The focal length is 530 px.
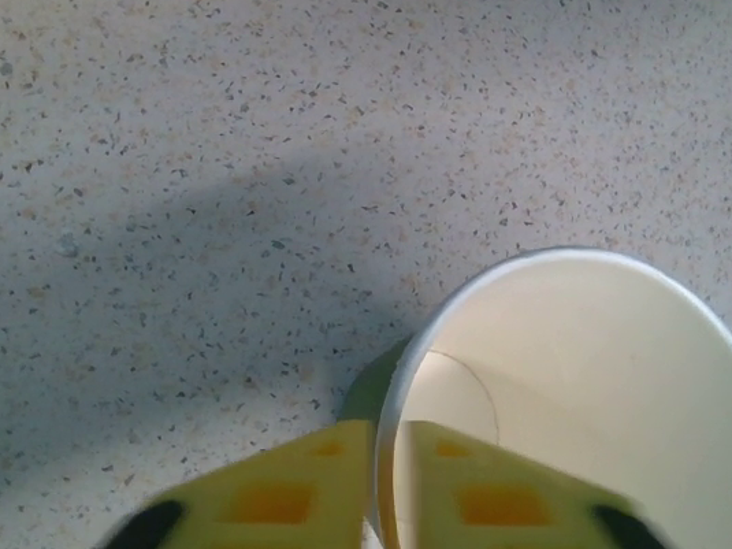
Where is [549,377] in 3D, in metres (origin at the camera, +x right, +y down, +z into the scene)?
(0.058, 0.032, 0.167)

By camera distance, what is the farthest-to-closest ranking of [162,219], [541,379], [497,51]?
1. [497,51]
2. [162,219]
3. [541,379]

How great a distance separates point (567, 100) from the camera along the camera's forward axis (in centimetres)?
25.2

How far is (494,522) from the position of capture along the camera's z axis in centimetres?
7.2

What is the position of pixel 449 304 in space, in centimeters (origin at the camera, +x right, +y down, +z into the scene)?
(1.6, 0.6, 10.1)

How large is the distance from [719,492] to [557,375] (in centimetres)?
5.2

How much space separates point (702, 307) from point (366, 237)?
0.126 meters

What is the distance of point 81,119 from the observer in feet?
0.647

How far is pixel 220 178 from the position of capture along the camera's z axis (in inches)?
8.07

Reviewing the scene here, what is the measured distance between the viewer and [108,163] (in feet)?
0.644

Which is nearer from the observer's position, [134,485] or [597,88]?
[134,485]

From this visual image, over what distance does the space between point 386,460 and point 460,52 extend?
0.207 meters

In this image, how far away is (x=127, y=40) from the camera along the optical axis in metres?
0.207

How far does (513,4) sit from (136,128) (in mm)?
187

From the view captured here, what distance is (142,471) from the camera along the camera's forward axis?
0.179 metres

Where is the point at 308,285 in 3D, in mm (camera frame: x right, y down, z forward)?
(-22, 4, 204)

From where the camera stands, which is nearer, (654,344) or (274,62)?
(654,344)

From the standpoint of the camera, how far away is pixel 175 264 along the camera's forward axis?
195 millimetres

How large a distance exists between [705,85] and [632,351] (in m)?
0.220

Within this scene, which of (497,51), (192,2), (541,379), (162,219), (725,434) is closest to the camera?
(725,434)

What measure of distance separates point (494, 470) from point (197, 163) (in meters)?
0.170

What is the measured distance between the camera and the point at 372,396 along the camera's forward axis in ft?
0.633

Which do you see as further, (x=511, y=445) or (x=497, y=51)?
(x=497, y=51)
